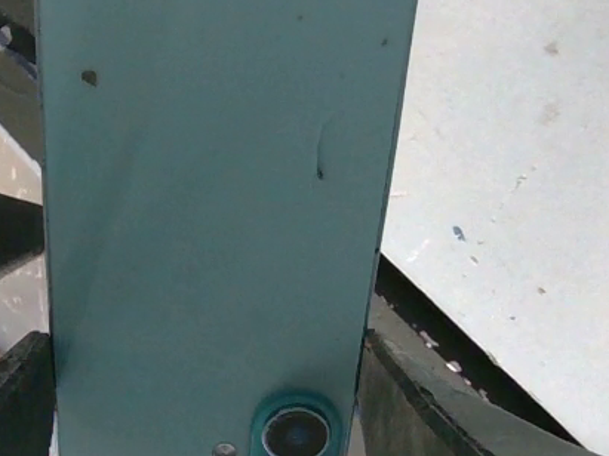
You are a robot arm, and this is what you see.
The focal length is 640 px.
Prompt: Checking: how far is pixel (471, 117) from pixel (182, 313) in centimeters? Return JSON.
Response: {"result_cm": 11.1}

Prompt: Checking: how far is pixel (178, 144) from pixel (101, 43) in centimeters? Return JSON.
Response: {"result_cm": 2.3}

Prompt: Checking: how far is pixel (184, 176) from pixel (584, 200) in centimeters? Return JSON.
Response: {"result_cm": 12.1}

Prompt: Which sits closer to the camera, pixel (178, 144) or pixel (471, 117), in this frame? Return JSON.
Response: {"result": "pixel (178, 144)"}

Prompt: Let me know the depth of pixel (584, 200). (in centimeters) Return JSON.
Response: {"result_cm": 19.1}

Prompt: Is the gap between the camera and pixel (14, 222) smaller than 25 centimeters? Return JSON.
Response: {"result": true}

